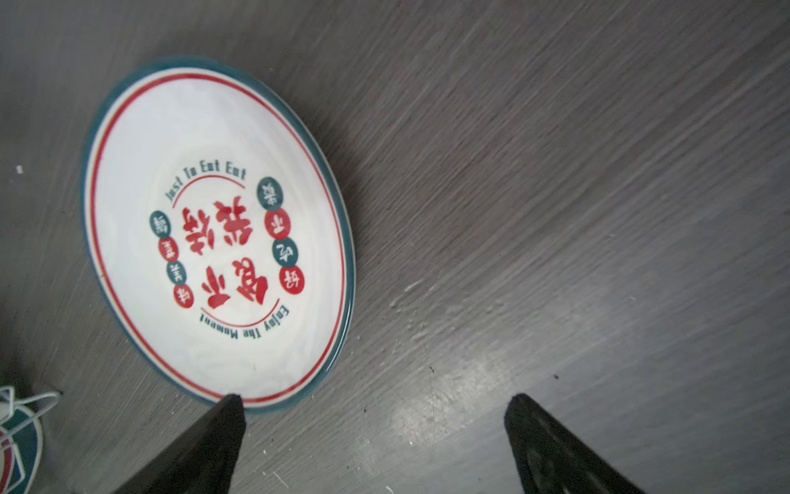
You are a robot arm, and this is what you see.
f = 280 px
fingertip plane to the loose plate seen at (218, 231) (millimetres) ... 98
tool-frame planar TCP move to the loose plate seen at (218, 231) (millimetres; use signs: + is right and up) ... [-105, 19]
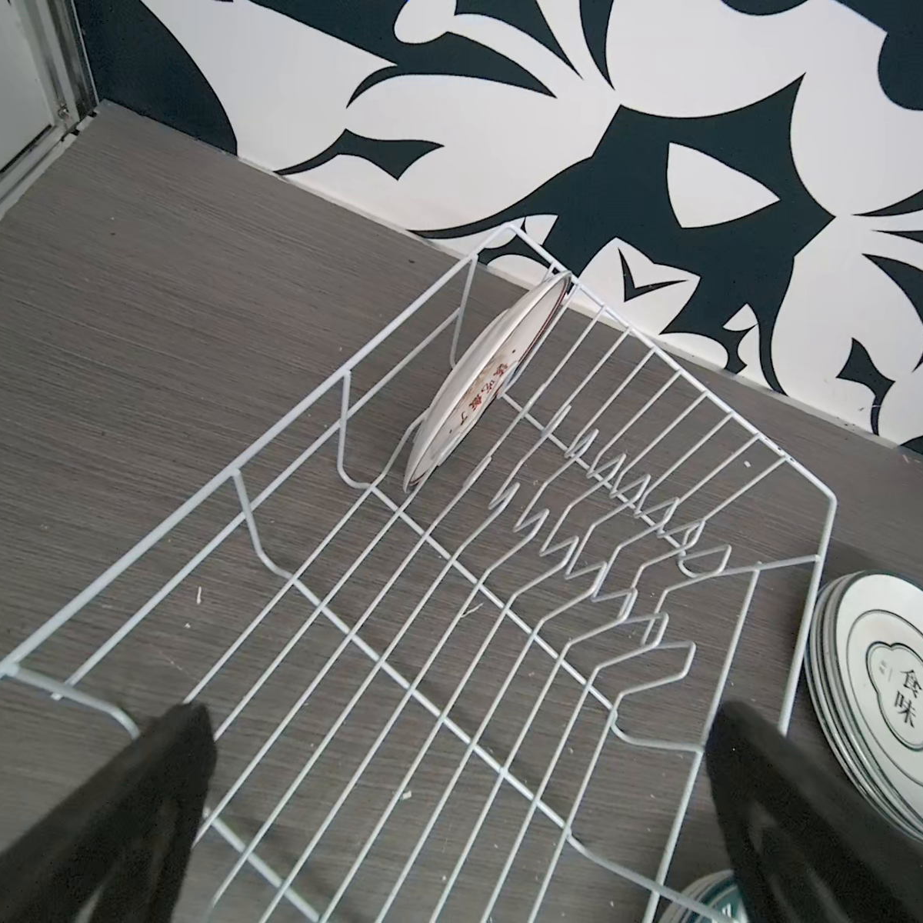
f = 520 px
fingertip plane to the white plate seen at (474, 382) (millimetres) ... 203
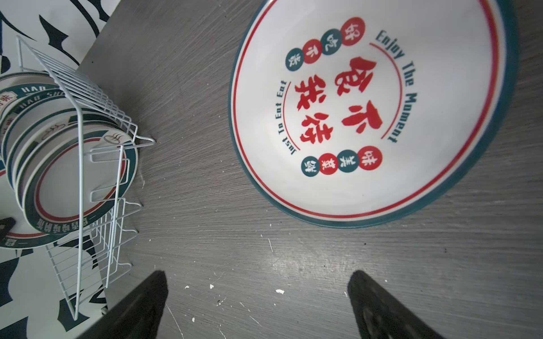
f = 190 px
fingertip plane to the flat plate seen at (374, 117) (millimetres) ... 89
